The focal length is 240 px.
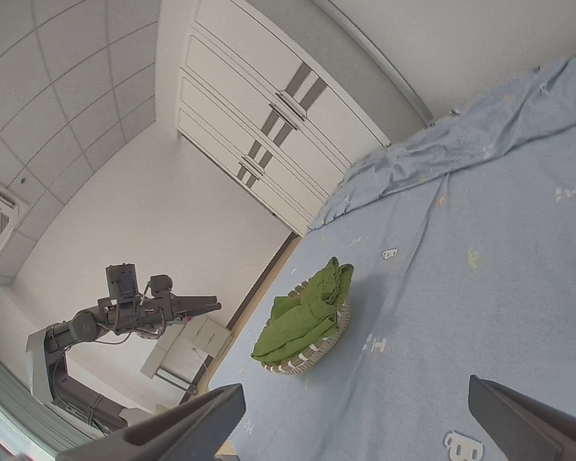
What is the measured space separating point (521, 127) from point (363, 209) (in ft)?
2.037

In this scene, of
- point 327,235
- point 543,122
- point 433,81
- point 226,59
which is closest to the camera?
point 543,122

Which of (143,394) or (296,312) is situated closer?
(296,312)

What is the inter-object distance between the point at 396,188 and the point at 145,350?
343.0 cm

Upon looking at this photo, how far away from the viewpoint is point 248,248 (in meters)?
3.525

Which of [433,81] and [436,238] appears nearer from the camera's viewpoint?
[436,238]

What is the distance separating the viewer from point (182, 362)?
2.988 metres

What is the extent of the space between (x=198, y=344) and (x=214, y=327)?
0.311m

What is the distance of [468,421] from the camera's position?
16.4 cm

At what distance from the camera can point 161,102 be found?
3.143 meters

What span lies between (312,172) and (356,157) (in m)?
0.424

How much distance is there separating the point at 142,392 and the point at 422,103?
422.7 cm

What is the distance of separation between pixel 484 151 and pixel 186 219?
3444 millimetres

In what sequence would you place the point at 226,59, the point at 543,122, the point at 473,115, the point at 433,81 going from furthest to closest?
the point at 226,59 > the point at 433,81 > the point at 473,115 > the point at 543,122

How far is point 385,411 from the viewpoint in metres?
0.263

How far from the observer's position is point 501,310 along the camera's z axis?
0.222 m

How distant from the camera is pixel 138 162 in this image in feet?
11.010

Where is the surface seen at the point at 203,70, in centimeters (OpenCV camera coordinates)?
(-65.0, -114.6, 163.5)

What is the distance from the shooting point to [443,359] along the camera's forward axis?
9.86 inches

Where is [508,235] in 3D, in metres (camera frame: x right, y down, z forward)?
(0.350, -0.005, 0.287)

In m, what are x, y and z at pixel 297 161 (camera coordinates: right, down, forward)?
(0.062, -0.516, 1.831)

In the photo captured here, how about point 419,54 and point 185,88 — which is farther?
point 185,88

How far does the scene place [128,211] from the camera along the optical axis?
316.0 centimetres
